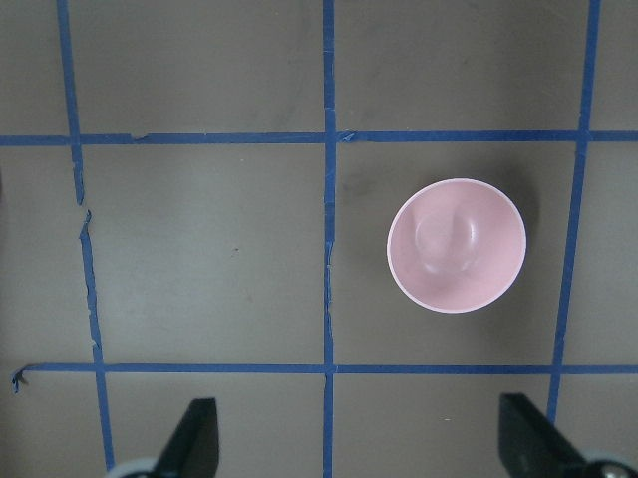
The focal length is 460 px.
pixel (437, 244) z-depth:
45.3 centimetres.
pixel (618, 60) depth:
41.7 centimetres.
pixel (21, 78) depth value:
42.9 centimetres.
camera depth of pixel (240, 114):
43.3 centimetres.
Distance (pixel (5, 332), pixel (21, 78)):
25.9 centimetres.
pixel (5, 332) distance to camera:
48.3 centimetres.
